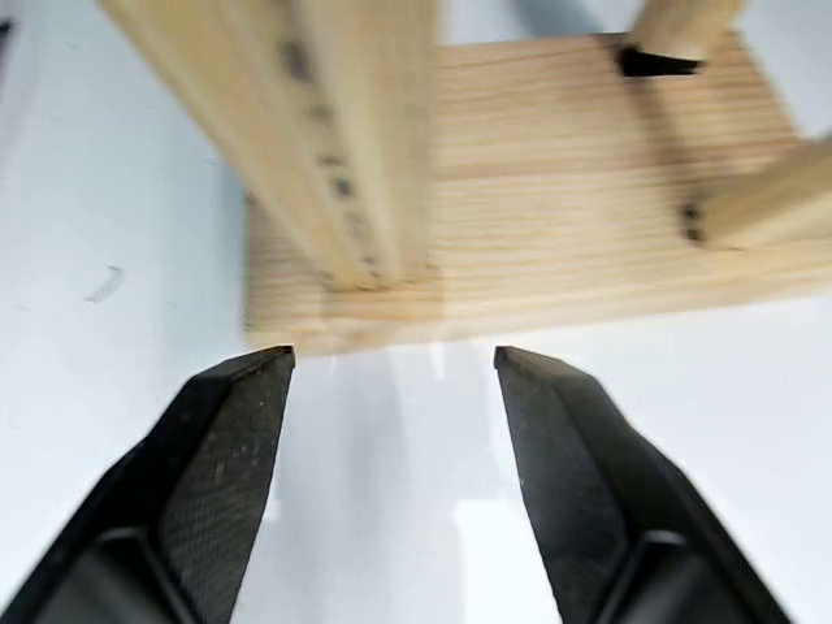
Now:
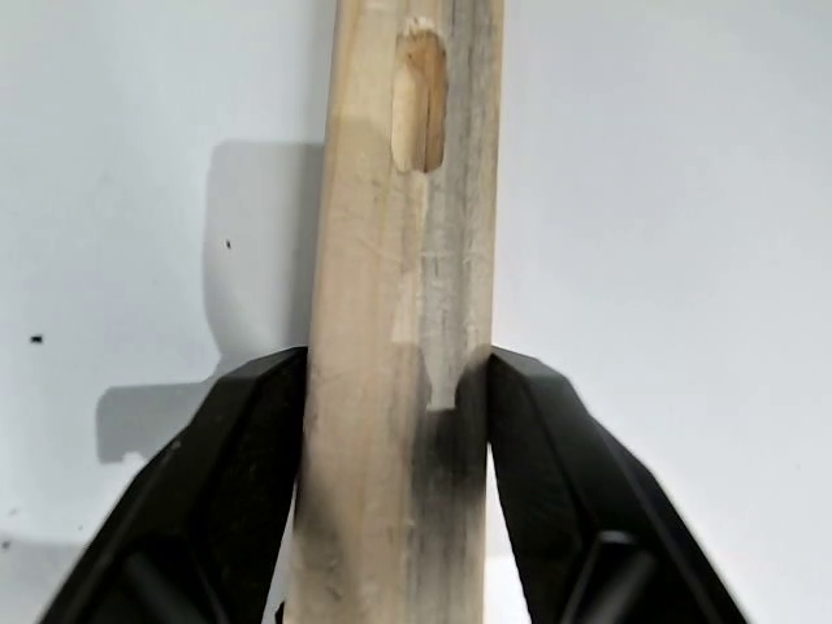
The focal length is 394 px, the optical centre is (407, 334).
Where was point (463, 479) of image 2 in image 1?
moved
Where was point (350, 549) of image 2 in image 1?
out of view
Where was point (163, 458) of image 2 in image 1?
on the gripper
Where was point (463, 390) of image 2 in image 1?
moved
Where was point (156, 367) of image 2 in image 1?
out of view
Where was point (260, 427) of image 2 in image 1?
on the gripper
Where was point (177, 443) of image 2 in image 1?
on the gripper
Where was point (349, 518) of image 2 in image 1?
out of view
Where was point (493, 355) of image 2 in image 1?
on the gripper
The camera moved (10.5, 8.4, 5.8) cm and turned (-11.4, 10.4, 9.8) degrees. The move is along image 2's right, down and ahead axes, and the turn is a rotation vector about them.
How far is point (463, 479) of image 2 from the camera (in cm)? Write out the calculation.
In image 1: it moved, so can't triangulate
Depth ≈ 8.3 cm
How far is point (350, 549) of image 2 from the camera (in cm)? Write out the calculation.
In image 1: out of view, so can't triangulate
Depth ≈ 7.9 cm
